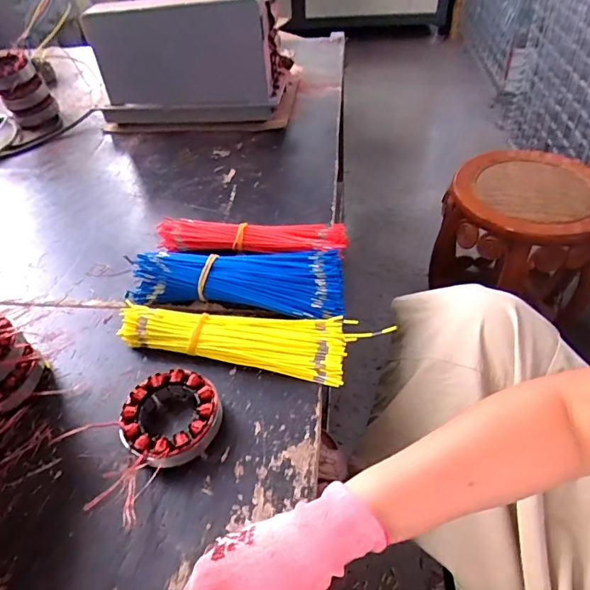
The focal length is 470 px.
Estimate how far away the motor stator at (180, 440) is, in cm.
43.5
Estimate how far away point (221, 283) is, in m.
0.531
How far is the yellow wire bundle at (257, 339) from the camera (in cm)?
49.9
